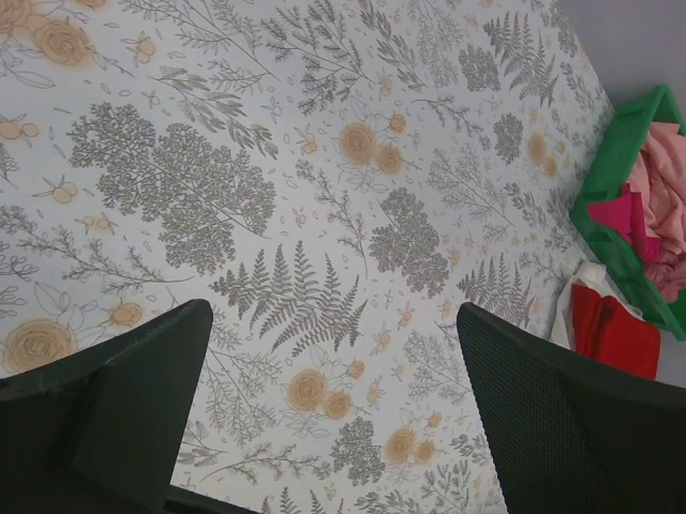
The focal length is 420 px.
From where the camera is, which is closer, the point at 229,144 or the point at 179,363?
the point at 179,363

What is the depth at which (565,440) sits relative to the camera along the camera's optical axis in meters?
0.080

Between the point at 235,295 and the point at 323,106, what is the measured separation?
18.4cm

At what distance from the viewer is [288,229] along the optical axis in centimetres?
36.9

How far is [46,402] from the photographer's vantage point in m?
0.067

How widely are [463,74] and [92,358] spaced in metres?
0.482

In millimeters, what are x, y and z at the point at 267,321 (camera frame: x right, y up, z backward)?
(-58, -53, -365)

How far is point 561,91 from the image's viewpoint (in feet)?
1.863

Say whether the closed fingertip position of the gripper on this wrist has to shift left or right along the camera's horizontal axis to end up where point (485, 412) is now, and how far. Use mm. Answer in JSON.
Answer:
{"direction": "right", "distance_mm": 45}

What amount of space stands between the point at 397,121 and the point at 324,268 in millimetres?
167

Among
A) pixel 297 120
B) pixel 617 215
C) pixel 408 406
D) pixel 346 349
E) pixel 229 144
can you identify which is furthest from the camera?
pixel 617 215

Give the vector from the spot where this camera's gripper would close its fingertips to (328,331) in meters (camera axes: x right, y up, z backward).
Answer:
(-0.004, -0.049, -0.250)

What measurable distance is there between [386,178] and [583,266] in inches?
15.25

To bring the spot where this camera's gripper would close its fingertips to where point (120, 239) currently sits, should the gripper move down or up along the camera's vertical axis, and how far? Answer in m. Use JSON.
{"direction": "up", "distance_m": 0.033}

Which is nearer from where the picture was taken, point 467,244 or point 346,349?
point 346,349

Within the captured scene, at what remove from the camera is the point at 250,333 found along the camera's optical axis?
357 mm

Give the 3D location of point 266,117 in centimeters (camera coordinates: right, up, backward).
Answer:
(-5.7, 12.0, -35.0)

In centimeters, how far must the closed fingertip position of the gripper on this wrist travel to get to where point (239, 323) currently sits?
22.0

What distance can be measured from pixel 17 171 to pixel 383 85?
311mm

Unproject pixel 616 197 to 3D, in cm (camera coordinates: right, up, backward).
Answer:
(36.8, 8.3, -54.2)

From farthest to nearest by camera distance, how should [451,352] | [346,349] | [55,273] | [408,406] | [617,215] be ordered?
[617,215], [451,352], [408,406], [346,349], [55,273]

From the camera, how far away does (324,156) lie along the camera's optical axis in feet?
1.251

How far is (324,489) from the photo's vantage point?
0.411m

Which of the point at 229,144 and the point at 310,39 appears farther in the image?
the point at 310,39

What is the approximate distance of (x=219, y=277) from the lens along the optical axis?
1.114 feet

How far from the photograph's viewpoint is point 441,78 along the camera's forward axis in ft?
1.474

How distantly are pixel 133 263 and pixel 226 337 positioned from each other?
0.308 ft
